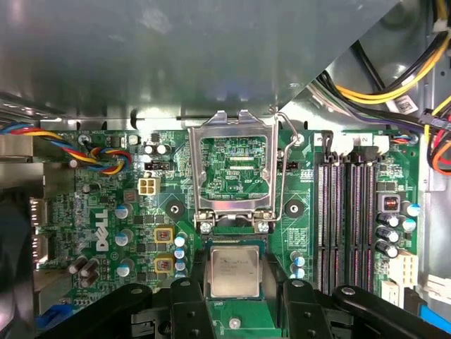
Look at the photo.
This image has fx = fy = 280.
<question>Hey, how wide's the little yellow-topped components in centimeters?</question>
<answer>1.3 centimeters</answer>
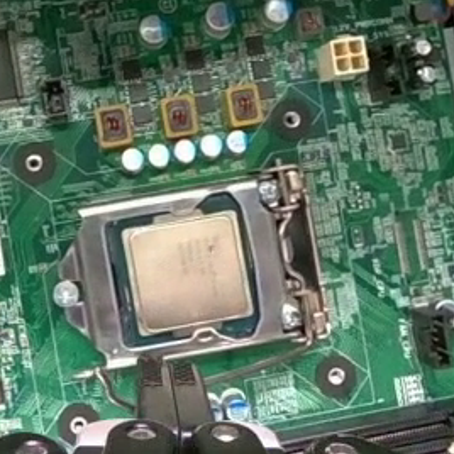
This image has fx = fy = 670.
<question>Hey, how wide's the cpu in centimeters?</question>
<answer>3.3 centimeters</answer>
